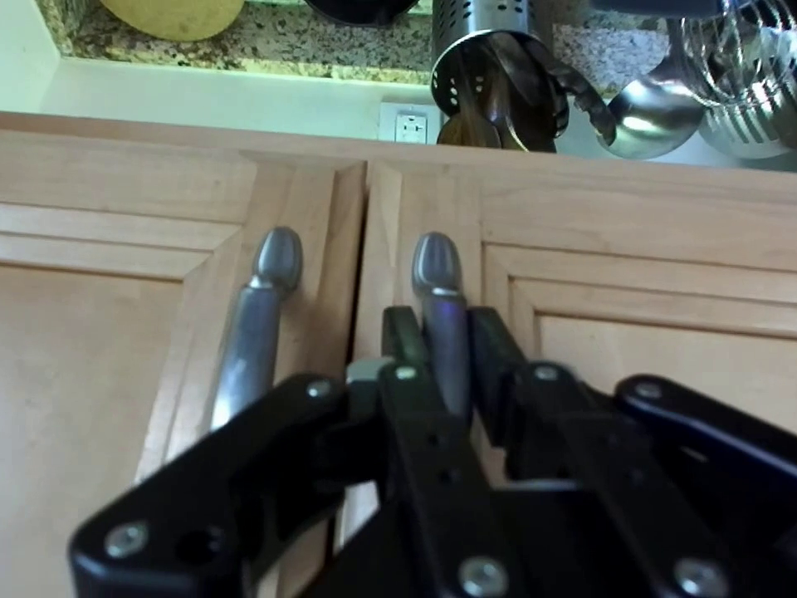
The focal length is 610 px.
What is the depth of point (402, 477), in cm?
9.2
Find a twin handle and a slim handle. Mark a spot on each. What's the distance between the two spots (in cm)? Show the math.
Twin handle: at (256, 328), depth ≈ 16.2 cm
Slim handle: at (446, 324), depth ≈ 16.5 cm
Offset in the image plane ≈ 5.1 cm
Depth offset = 16.5 - 16.2 = 0.3 cm
Straight-line distance = sqrt(offset in the image plane^2 + depth offset^2) = sqrt(5.1^2 + 0.3^2) = 5.1 cm
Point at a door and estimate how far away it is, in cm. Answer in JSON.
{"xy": [754, 382], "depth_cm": 19.1}
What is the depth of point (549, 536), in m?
0.086
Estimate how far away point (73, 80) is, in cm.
70.0
